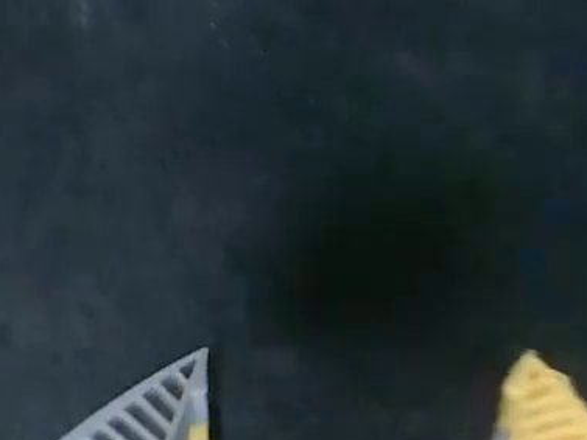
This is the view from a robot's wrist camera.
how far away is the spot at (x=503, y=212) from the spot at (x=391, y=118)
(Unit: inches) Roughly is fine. 1 inch
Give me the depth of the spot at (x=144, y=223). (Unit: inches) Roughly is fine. 5 inches
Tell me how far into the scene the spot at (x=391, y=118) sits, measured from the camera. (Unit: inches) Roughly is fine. 4 inches
